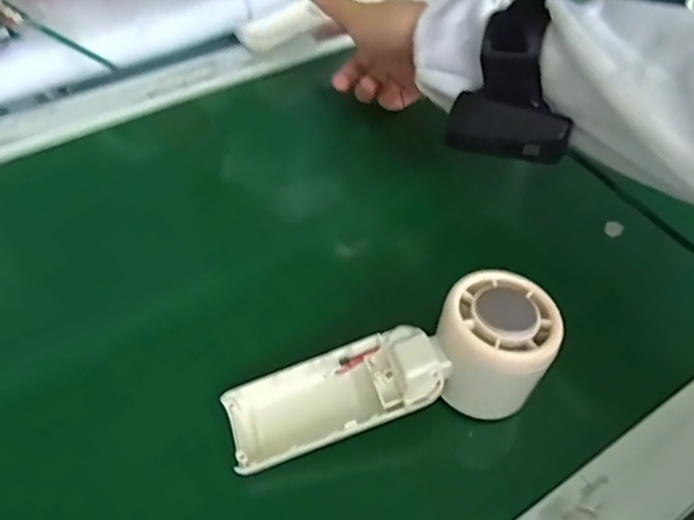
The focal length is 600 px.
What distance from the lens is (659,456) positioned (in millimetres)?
296

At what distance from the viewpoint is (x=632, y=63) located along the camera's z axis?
12.01 inches

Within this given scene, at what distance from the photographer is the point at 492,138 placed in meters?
0.366

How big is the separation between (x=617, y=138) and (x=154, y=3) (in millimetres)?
418

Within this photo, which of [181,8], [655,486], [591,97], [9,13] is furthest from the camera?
[181,8]

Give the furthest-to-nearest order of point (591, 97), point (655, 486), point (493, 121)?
point (493, 121) → point (591, 97) → point (655, 486)

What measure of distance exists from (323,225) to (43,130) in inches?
11.51

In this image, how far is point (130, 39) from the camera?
527 mm

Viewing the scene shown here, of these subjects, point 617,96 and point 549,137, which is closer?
point 617,96

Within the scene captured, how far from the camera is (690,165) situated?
0.956 feet

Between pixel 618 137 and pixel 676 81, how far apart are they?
0.042 meters

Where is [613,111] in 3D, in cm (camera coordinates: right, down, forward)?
(13.9, -7.8, 31.7)

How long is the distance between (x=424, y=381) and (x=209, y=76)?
0.350m

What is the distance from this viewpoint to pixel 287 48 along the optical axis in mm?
519

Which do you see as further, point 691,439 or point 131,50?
point 131,50

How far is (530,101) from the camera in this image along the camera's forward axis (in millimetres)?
359

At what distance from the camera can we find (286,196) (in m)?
0.654

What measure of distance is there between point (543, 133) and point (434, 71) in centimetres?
8.3

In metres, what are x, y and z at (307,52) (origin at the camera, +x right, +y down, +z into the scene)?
(-0.034, -0.179, 0.522)

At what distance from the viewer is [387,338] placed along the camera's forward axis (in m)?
0.303

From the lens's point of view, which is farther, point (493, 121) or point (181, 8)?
point (181, 8)

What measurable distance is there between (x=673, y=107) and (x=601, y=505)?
19.2 centimetres

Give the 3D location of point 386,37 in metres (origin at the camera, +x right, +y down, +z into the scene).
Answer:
(0.026, -0.147, 0.399)
